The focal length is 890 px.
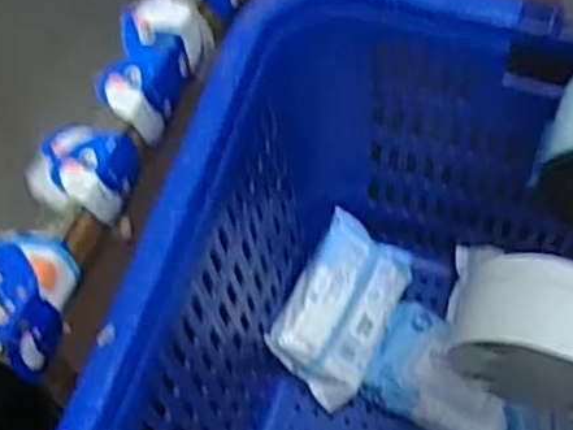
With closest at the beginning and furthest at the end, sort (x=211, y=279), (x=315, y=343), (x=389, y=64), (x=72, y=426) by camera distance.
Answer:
(x=72, y=426) < (x=211, y=279) < (x=389, y=64) < (x=315, y=343)

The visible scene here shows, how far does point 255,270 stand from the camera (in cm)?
78.5

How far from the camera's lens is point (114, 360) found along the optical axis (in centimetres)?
56.7

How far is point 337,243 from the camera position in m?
0.883

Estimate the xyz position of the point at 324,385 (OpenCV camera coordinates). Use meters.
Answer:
(0.037, 0.167, 0.865)

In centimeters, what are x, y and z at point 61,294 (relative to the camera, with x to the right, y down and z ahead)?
(-15.2, 5.5, 61.5)

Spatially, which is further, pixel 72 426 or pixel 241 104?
pixel 241 104

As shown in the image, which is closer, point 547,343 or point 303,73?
point 547,343

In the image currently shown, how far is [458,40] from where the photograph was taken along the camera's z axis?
707 mm

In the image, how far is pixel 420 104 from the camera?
77.0 cm

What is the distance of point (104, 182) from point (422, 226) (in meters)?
0.392

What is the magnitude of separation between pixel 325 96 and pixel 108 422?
1.119 feet

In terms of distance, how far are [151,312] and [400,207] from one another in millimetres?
379

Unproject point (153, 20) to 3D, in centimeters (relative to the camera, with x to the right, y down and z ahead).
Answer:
(-9.7, -14.3, 68.8)

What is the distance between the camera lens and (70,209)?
2.021ft

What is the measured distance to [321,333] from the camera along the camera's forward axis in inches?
33.14

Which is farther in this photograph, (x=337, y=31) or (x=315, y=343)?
(x=315, y=343)

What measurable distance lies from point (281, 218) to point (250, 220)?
9.7 cm

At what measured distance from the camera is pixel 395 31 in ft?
2.357

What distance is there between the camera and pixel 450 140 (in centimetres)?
79.3

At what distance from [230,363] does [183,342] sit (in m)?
0.125

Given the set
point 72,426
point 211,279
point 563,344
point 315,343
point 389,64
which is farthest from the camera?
point 315,343

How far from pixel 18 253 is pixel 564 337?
1.254 ft
